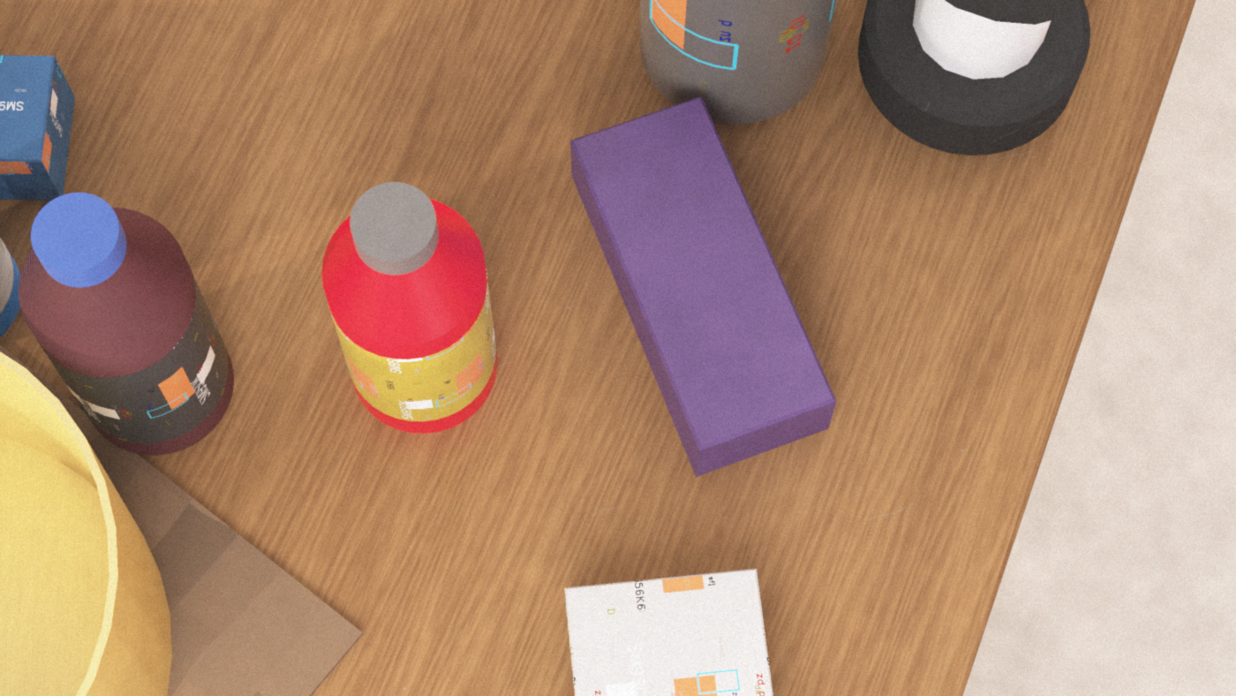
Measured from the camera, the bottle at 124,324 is 77 cm away.
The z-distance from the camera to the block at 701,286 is 87 cm.
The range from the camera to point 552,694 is 84 cm.
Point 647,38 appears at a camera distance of 91 cm.
